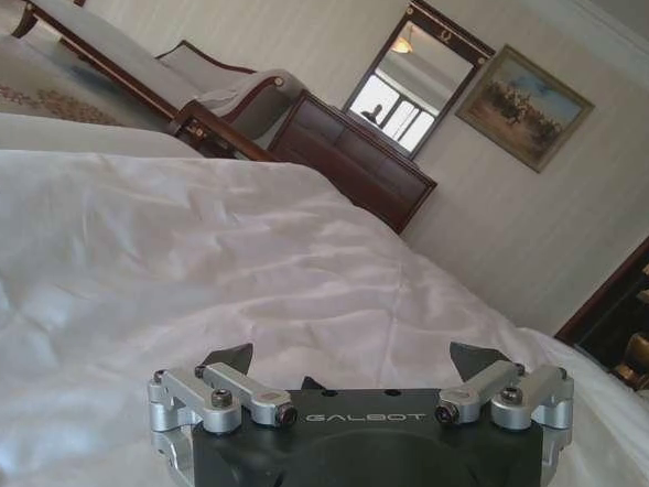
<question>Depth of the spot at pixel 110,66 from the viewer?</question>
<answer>approximately 2984mm</answer>
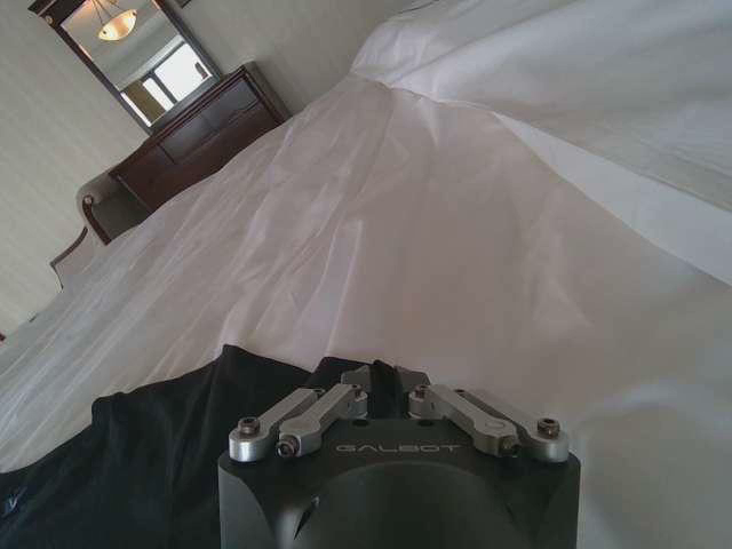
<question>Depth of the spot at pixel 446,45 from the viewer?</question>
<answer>approximately 558mm</answer>
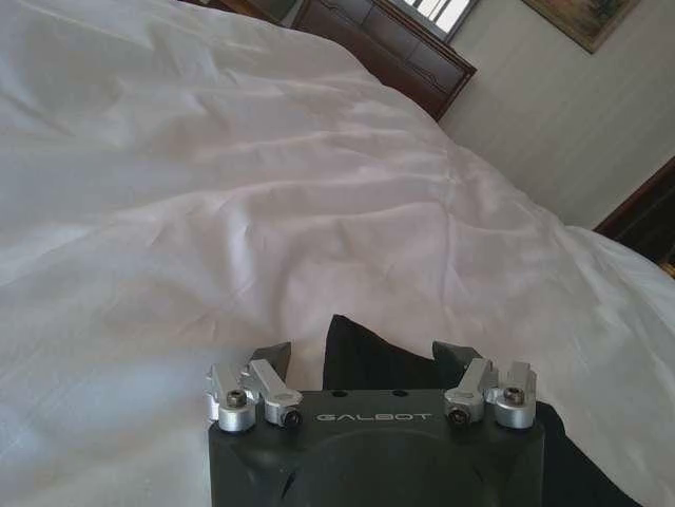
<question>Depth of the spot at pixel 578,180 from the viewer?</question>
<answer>approximately 3173mm</answer>
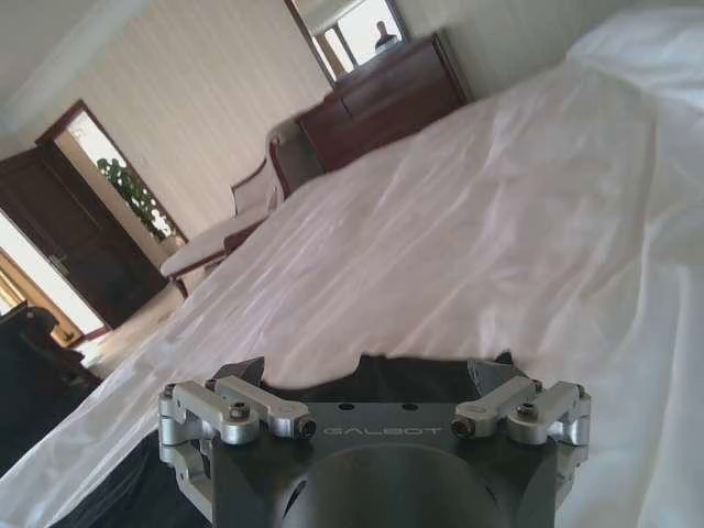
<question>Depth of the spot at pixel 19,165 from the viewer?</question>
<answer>approximately 4314mm</answer>
